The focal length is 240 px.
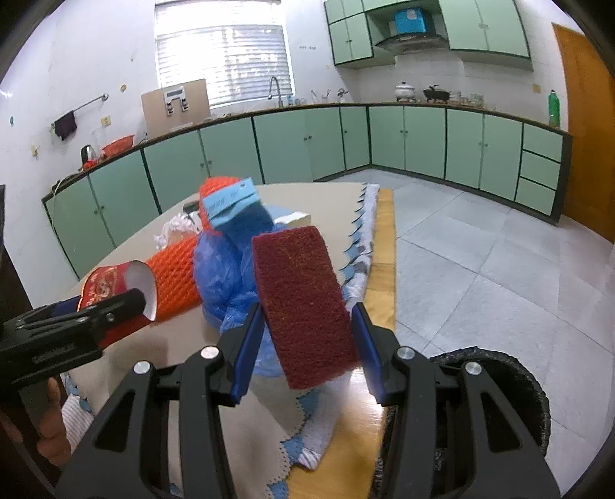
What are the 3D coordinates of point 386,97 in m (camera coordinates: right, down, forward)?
(0.969, -1.922, 2.387)

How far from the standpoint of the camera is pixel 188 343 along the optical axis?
18.9 cm

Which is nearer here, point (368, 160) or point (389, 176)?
point (389, 176)

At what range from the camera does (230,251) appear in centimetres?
18.9

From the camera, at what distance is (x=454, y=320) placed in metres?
0.715

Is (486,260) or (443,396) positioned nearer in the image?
(443,396)

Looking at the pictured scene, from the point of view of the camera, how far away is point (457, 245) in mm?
1095

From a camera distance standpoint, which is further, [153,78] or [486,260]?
[153,78]

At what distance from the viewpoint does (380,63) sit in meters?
2.116

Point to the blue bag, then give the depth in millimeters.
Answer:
[219, 276], 179 millimeters

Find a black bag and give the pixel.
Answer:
[511, 376]

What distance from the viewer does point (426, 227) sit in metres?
1.294

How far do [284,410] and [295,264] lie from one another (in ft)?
0.348

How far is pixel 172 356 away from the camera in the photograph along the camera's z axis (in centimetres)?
17.5

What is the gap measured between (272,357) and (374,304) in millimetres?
117

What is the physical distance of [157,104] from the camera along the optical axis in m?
1.255

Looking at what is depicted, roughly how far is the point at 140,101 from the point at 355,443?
240.2cm

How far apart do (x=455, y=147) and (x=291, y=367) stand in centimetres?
222.3

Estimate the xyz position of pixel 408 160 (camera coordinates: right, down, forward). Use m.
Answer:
(0.997, -0.913, 2.107)

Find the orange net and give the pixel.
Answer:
(173,273)
